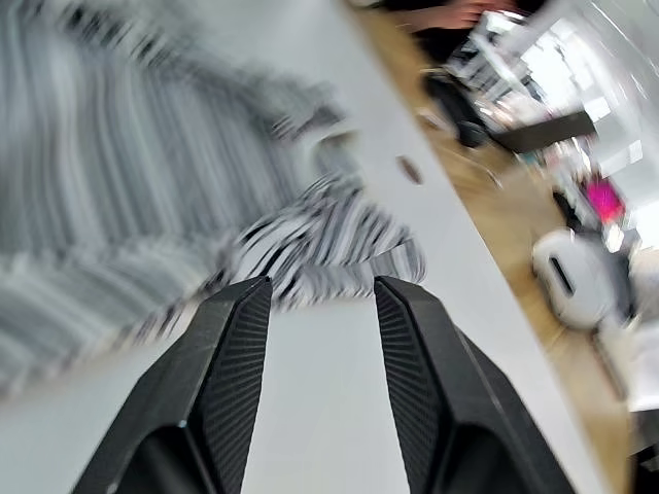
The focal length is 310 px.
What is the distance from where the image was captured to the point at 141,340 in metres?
0.14

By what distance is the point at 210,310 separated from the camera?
0.242 feet

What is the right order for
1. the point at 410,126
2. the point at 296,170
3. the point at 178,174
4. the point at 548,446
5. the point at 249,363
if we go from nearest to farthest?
the point at 548,446
the point at 249,363
the point at 178,174
the point at 296,170
the point at 410,126

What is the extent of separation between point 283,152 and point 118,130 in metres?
0.12

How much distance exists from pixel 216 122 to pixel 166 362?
8.69 inches

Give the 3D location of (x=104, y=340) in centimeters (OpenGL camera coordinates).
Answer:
(-9.2, -3.1, -12.9)

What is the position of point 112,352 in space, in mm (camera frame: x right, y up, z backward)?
(-88, -36, -129)

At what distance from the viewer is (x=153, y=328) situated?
0.14m

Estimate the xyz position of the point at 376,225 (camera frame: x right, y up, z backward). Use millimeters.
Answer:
(45, 36, -293)

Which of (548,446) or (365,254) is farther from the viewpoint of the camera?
(365,254)

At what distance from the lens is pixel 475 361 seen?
62 millimetres

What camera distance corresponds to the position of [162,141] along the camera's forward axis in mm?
198

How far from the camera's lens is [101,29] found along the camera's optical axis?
208 millimetres

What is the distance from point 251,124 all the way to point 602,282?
597 mm

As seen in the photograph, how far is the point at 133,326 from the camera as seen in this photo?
13.6 centimetres

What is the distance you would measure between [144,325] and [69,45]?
0.18 metres

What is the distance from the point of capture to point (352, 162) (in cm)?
32.1

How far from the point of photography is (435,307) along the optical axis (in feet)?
0.24

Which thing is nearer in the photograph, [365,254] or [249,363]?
[249,363]

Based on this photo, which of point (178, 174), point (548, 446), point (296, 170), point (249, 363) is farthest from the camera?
point (296, 170)

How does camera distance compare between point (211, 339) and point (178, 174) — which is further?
point (178, 174)

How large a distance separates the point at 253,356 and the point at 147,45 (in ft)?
0.86

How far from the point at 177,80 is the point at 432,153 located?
0.39 meters
